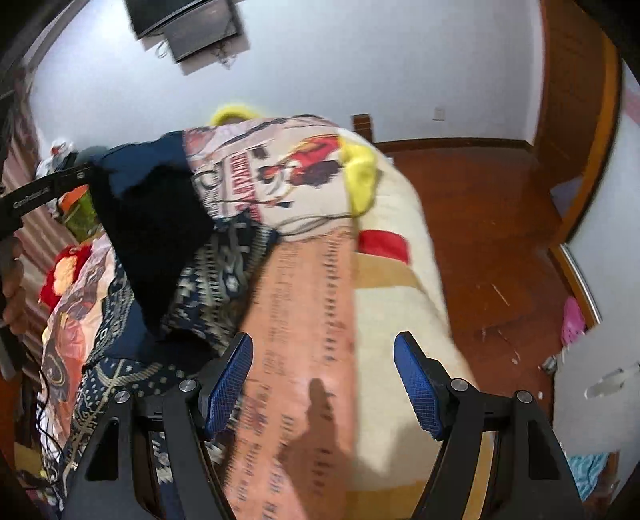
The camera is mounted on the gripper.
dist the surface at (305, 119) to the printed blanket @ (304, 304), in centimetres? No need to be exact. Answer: Roughly 56 cm
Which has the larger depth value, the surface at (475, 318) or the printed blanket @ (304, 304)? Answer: The surface at (475, 318)
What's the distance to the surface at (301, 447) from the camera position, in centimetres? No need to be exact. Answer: Roughly 14 cm
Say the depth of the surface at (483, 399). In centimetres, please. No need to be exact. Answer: Roughly 6 cm
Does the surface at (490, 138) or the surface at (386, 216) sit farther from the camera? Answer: The surface at (490, 138)
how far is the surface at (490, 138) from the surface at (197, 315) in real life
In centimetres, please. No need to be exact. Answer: Roughly 204 cm
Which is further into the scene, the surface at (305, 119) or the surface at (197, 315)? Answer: The surface at (305, 119)
